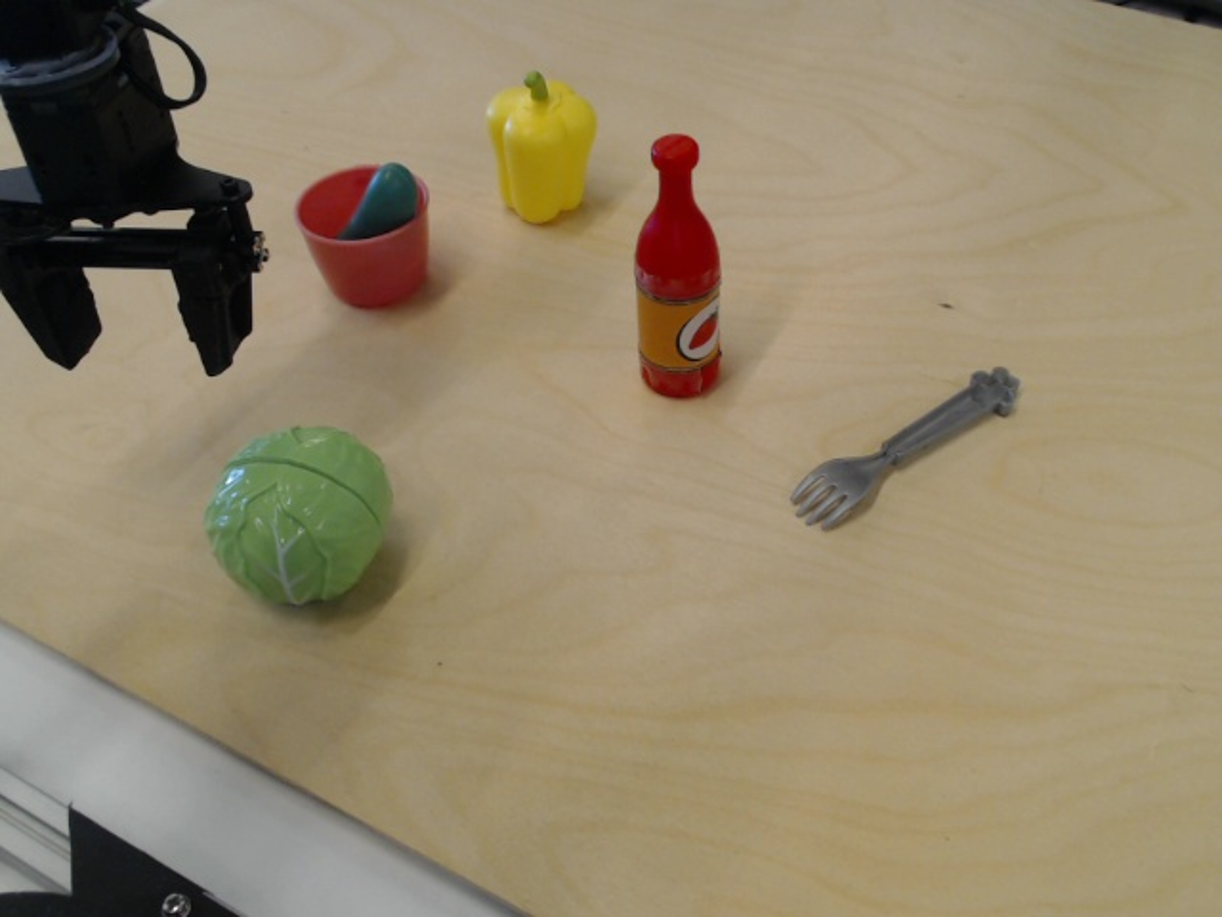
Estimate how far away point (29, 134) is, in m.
0.350
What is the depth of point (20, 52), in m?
0.331
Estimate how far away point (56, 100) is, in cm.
34.0
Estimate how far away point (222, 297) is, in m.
0.380
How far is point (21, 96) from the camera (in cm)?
34.1
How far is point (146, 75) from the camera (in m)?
0.372
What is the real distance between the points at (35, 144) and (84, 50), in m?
0.035
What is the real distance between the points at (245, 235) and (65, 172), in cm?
5.5
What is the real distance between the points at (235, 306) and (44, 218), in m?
0.068
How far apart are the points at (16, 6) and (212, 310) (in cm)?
10.3
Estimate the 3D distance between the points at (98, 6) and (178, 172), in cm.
5.7
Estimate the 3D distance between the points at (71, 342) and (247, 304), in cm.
6.3
